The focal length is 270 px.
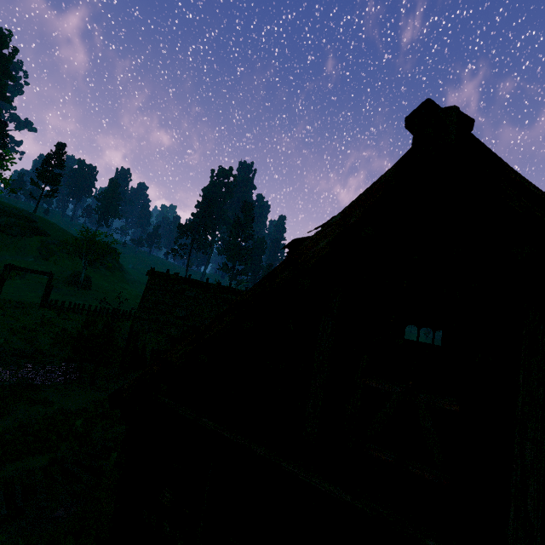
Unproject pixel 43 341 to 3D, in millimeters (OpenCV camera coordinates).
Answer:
(-19226, 5814, 22828)

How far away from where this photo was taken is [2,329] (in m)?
22.2

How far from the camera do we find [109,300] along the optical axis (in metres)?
45.4

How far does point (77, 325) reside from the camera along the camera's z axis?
27.8 m

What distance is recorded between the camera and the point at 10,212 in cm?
4947

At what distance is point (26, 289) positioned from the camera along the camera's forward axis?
36719 mm

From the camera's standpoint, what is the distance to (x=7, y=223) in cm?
4772

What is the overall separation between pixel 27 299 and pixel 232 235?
167 ft

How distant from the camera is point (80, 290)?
4369cm

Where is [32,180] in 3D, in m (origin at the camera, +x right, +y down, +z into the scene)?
(-48.47, -18.51, 55.09)

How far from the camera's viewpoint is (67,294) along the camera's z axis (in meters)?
40.4

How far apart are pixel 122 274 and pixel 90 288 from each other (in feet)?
53.7

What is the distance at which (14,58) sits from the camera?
64812 millimetres

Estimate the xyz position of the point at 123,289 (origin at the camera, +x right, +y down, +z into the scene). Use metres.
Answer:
(-30.15, 3.54, 55.28)
